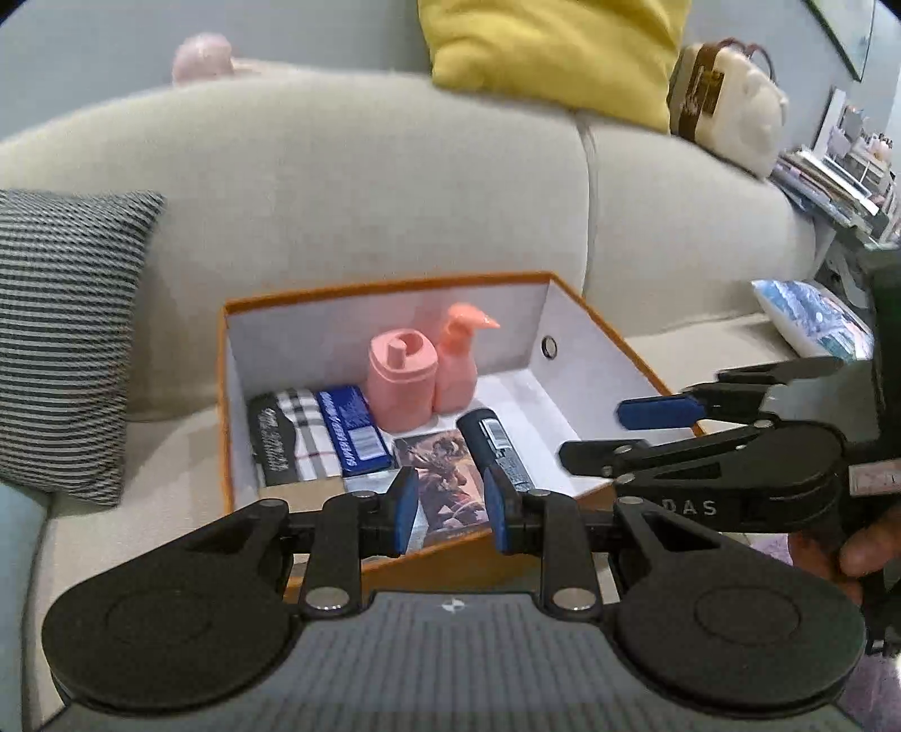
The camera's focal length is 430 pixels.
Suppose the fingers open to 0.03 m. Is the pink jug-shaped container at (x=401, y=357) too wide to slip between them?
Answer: Yes
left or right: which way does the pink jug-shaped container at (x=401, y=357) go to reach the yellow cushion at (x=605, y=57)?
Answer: Right
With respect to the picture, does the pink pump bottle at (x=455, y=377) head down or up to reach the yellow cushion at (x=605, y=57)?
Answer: Up
